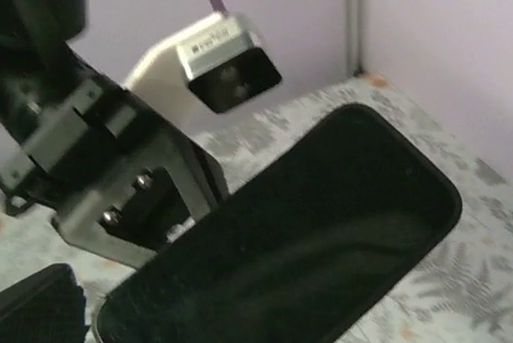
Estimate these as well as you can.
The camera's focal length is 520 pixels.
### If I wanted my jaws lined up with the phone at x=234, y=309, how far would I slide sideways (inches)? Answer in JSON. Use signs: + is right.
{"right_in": -1.7}

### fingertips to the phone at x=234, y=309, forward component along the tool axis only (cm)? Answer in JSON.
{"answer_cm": 7.8}

